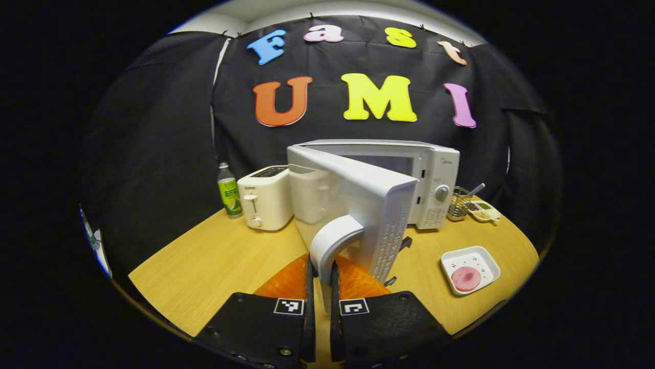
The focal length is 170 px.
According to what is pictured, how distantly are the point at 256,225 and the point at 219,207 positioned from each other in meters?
0.53

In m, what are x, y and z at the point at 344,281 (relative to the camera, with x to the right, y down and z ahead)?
(0.011, 0.071, 0.092)

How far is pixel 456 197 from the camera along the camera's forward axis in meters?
0.39

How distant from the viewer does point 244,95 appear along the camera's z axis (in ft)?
2.07

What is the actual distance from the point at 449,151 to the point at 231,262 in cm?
56.3

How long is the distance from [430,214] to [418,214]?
35 millimetres

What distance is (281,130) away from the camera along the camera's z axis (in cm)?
69.0

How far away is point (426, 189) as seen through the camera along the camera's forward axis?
34.5 cm

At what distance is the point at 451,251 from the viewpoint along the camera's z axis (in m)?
0.26

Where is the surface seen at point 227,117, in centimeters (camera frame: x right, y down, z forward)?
(-51.6, -40.5, 65.6)

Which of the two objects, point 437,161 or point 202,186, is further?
point 202,186

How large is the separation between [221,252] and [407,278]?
41.6cm

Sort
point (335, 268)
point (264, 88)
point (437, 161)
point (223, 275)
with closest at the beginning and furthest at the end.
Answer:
point (335, 268) < point (223, 275) < point (437, 161) < point (264, 88)

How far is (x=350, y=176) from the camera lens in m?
0.12

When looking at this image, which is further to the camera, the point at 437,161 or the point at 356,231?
the point at 437,161

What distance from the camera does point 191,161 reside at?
22.88 inches

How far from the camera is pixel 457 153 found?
0.915 feet

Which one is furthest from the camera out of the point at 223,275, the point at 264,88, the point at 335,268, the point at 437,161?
the point at 264,88

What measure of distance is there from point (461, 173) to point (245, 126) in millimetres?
1138

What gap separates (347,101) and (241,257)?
763 mm

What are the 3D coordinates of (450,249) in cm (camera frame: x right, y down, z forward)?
(30.2, 17.4, 28.8)

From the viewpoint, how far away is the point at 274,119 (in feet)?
2.22

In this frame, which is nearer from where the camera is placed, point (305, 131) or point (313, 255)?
point (313, 255)
